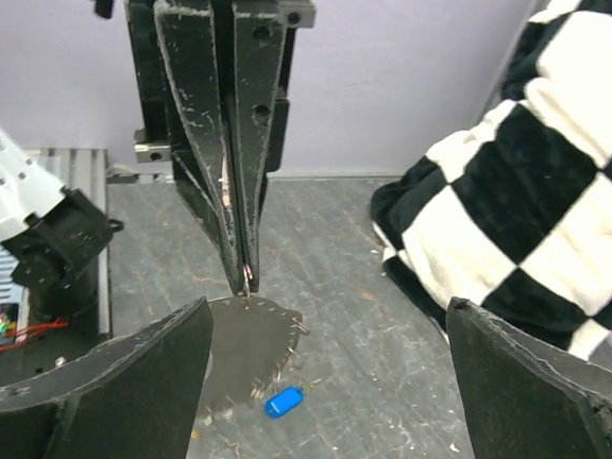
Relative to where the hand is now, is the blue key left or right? Hmm, left.
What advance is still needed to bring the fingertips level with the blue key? 11.8 cm or so.
